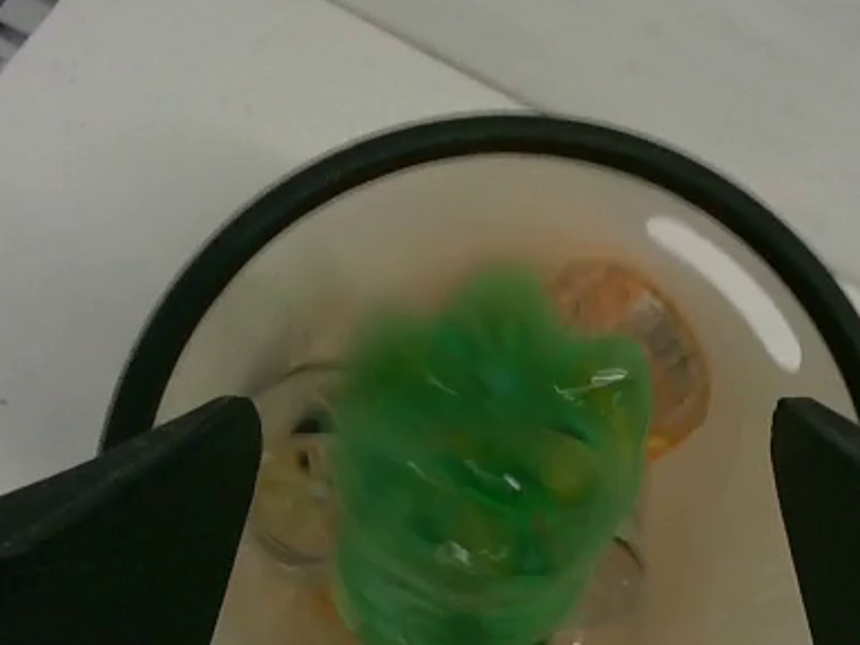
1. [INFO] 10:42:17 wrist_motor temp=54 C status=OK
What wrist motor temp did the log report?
54 C
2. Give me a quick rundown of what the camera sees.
A round, pale container or dish with a thick dark rim sits on a white surface. In it or over it is a blurry, shiny green translucent item, with rounded clear and orange items partly hidden behind it. Two dark gripper fingers come in from the left and right edges.
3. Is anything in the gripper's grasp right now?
No, the fingers don't appear to be gripping anything, with clear space between them and the blurry green item.
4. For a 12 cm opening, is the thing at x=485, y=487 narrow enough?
Yes
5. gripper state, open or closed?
It's open, with the two fingers far apart.
